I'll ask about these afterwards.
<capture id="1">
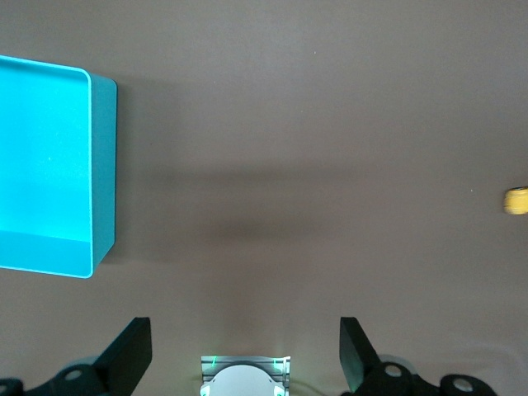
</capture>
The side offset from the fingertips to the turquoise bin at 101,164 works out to 0.248 metres to the left.
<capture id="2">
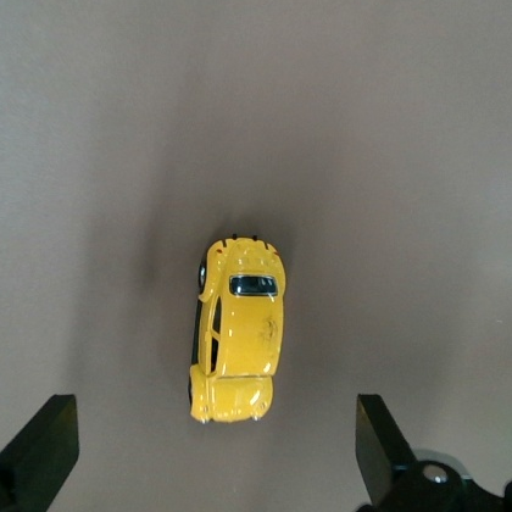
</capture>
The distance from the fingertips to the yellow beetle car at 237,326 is 0.074 metres.
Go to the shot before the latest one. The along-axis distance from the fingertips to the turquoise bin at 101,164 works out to 0.339 metres.
